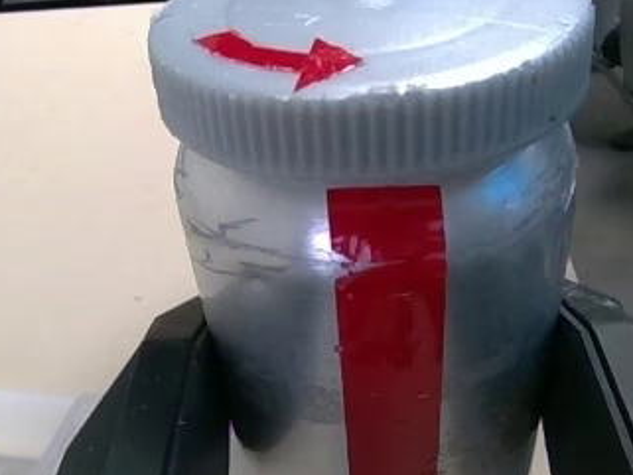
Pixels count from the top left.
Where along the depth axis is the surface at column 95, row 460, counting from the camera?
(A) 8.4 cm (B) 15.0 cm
(A)
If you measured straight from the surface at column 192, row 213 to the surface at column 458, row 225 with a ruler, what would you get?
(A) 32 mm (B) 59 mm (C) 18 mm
(A)
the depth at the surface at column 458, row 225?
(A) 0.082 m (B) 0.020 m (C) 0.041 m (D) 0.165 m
(A)
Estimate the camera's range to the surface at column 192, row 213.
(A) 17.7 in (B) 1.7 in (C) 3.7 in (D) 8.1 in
(C)
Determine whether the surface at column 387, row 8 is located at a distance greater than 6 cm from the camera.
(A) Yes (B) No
(A)
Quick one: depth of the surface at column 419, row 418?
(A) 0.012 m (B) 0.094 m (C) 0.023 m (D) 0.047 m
(B)
